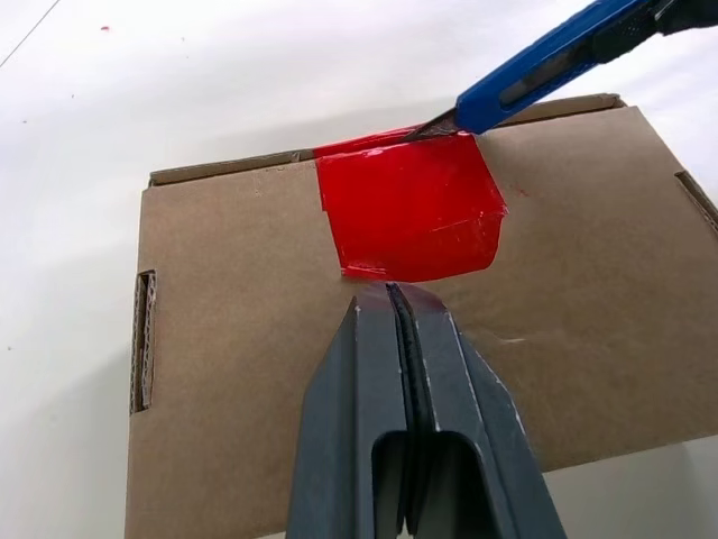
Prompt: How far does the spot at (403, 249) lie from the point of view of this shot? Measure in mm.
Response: 114 mm.

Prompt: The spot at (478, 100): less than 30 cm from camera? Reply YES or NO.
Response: YES.

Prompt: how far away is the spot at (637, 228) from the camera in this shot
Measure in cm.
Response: 11.7 cm.

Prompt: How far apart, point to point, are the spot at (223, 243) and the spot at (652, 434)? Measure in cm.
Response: 10.8 cm.

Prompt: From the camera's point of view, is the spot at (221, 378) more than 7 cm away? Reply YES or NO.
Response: YES.

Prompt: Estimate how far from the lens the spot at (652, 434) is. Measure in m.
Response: 0.090 m.

